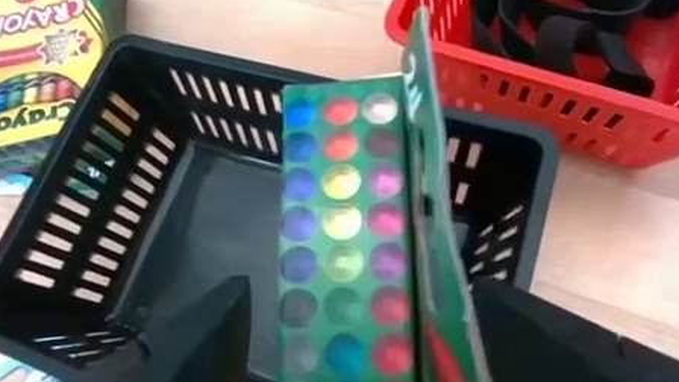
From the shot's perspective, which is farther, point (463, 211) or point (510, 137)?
point (463, 211)

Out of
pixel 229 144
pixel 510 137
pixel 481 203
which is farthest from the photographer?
pixel 229 144

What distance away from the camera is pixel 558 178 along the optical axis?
19.5 cm

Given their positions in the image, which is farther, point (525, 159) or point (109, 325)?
point (109, 325)

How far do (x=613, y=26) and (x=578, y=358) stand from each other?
0.544ft

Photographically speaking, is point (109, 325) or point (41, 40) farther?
point (41, 40)

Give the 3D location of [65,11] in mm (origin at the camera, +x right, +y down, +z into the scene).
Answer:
(-122, -80, 217)

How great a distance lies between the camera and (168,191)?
0.686 ft

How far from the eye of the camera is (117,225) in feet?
0.64

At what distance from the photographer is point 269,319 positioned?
18.6cm

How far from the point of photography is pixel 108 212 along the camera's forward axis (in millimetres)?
183

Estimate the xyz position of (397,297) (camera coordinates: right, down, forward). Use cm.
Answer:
(1.0, 1.9, 8.7)

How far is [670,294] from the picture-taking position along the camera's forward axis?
17.5cm

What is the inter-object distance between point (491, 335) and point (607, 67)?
0.468 feet

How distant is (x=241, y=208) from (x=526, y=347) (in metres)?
0.14

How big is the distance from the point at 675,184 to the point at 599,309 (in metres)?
0.06

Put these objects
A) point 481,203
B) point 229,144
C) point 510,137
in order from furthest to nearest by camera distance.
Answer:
point 229,144 → point 481,203 → point 510,137

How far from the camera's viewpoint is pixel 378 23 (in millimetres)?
231

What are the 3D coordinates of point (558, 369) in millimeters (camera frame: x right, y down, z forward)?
(33, 27, 74)

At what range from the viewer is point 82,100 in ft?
0.55

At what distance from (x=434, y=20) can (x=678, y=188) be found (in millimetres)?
112

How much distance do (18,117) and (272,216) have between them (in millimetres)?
113

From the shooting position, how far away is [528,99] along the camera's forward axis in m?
0.17
